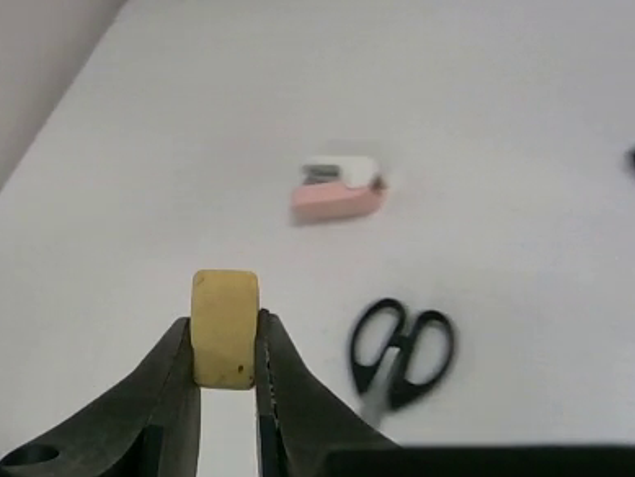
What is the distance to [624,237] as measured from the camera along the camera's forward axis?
1.185 ft

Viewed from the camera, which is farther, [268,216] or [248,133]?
[248,133]

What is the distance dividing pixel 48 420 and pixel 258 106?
0.31 m

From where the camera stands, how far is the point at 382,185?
0.44 meters

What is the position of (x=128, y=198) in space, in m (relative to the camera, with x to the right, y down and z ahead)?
(-0.172, -0.036, 0.572)

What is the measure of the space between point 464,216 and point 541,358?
4.05 inches

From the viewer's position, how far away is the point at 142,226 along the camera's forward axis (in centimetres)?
54.2

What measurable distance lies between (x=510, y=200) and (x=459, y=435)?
0.15 meters

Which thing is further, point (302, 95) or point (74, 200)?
point (74, 200)

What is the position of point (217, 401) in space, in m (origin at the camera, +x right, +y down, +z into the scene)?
(-0.066, 0.107, 0.418)

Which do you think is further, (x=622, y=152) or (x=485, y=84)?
(x=485, y=84)

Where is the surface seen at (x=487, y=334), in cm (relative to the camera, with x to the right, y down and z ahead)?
(9.3, 5.3, 36.6)

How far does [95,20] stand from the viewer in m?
0.79

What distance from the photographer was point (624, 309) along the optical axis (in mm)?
342

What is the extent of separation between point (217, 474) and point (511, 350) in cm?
18.8

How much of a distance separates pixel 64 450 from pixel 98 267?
0.50 metres

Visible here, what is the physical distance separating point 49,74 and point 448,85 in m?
0.51

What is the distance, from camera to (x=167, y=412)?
0.09 metres

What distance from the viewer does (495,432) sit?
0.34 meters

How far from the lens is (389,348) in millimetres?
381

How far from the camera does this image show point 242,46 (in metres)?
0.62

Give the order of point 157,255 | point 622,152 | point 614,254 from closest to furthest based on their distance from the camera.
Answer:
point 614,254
point 622,152
point 157,255

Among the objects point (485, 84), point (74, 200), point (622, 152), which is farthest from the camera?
point (74, 200)
